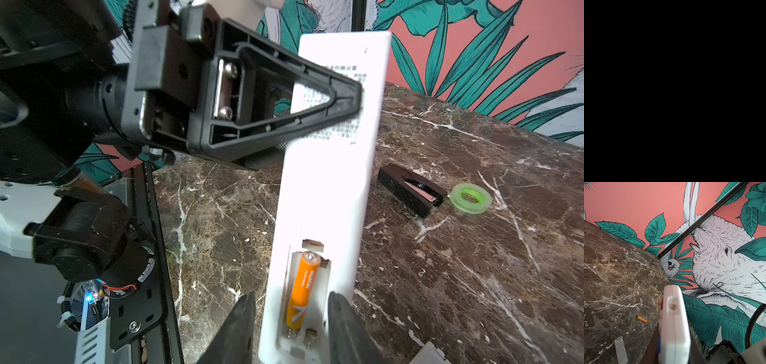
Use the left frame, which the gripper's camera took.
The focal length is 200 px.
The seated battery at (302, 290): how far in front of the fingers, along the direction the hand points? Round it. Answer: About 1 cm.
